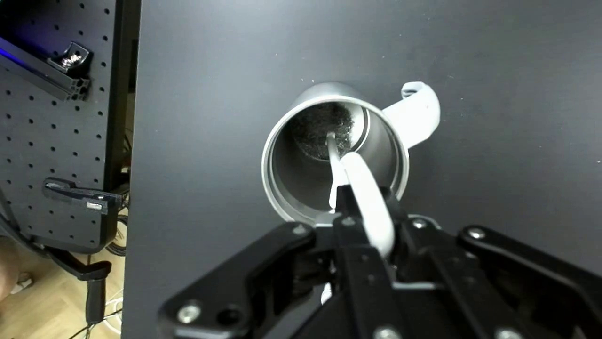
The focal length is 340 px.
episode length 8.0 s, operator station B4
Under 100 cm from the camera, point (576,129)? True or false?
Answer: True.
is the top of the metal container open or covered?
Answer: It's open at the top.
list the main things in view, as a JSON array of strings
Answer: ["metal mug", "white-handled tool", "black gripper", "dark tabletop", "black perforated panel", "cables"]
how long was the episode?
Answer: The episode was 8.0 s long.
What distance is the point seen at (368,197) from the camera at?
Answer: Approx. 14.9 cm.
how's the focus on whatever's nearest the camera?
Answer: A bit soft
